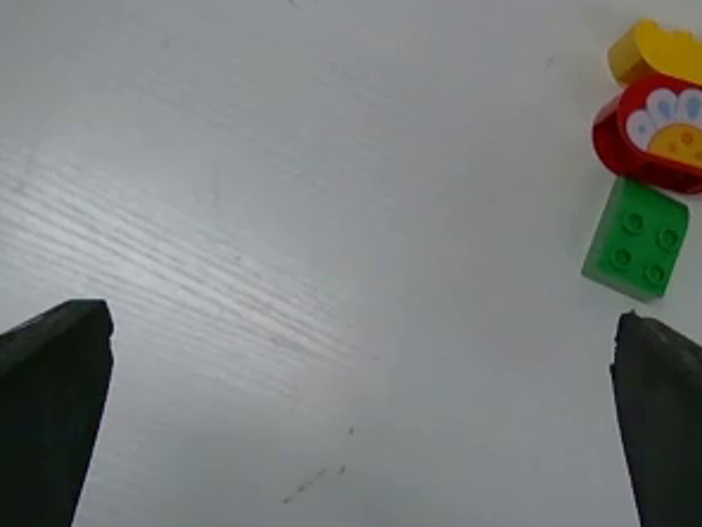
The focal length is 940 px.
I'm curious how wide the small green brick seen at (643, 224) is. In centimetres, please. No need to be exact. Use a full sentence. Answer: A grasp on the small green brick seen at (643, 224) requires a jaw opening of about 4 cm.
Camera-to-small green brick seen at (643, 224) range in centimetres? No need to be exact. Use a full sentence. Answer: The camera is separated from the small green brick seen at (643, 224) by 38 cm.
